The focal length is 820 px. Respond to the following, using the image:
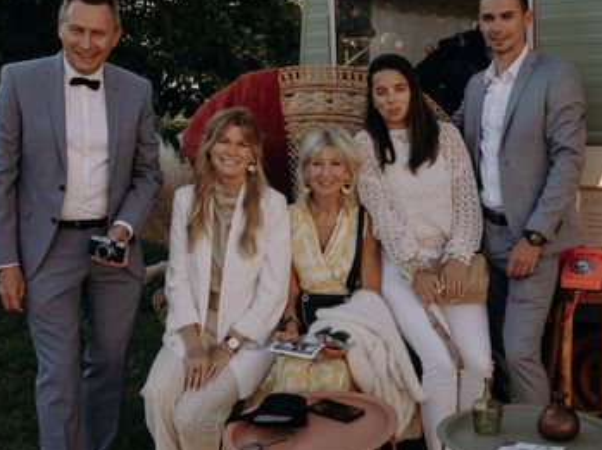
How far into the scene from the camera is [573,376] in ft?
13.6

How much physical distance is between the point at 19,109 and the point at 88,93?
27 centimetres

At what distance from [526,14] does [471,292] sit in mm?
1304

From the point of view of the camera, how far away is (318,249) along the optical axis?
3.85 meters

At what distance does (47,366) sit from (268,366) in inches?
34.8

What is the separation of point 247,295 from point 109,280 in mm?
589

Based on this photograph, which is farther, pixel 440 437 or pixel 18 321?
pixel 18 321

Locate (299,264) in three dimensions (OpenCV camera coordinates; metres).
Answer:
(0.00, 0.18, 3.86)

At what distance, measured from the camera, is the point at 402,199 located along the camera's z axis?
3.86 meters

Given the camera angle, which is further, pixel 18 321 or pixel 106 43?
pixel 18 321

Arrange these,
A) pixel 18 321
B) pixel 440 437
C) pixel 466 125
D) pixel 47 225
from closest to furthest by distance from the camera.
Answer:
pixel 440 437 → pixel 47 225 → pixel 466 125 → pixel 18 321

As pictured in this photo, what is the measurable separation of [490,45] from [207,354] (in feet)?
6.17

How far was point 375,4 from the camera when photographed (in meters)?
4.71

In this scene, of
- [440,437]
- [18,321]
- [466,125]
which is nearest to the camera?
[440,437]

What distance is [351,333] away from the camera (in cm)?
355

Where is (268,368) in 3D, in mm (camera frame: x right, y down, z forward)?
(-137, 620, 3622)

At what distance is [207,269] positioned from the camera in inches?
146

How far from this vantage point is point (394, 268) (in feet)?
12.6

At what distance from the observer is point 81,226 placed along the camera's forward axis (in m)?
3.49

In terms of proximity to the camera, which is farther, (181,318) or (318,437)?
(181,318)

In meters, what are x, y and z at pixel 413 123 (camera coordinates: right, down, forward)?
(0.53, -0.48, 3.85)

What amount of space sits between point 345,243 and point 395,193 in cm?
33

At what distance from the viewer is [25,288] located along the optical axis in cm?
345
